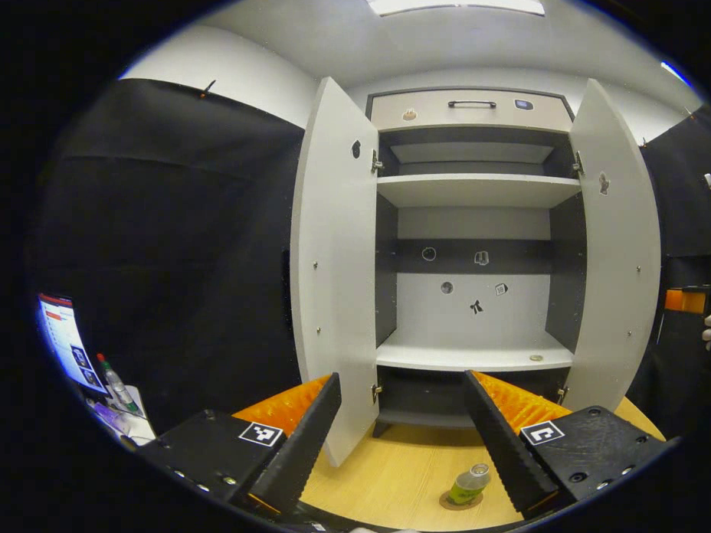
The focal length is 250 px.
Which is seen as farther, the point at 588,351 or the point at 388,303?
the point at 388,303

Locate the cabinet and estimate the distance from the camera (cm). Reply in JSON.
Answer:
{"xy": [476, 243], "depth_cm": 64.7}

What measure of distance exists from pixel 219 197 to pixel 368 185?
2.079 ft

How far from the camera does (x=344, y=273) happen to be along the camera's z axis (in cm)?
38.8

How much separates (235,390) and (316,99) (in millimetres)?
1116

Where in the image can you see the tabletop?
(387,479)

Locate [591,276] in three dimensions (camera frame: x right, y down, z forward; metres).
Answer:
(0.447, 0.022, 0.315)

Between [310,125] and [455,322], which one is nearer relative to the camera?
[310,125]

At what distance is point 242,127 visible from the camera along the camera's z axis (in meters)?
0.77

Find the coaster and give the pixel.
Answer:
[447, 504]

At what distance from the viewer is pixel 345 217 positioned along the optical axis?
38.2 centimetres

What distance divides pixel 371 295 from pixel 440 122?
1.474ft

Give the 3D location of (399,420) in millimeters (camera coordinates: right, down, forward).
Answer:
(88, 445, 512)

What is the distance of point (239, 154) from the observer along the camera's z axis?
80.2 centimetres

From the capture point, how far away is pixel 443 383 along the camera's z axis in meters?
0.68

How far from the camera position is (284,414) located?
0.10 meters

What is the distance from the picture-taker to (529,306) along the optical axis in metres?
0.59

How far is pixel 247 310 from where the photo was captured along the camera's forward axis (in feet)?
3.02

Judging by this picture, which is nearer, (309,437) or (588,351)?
(309,437)

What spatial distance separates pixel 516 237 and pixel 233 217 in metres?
0.97
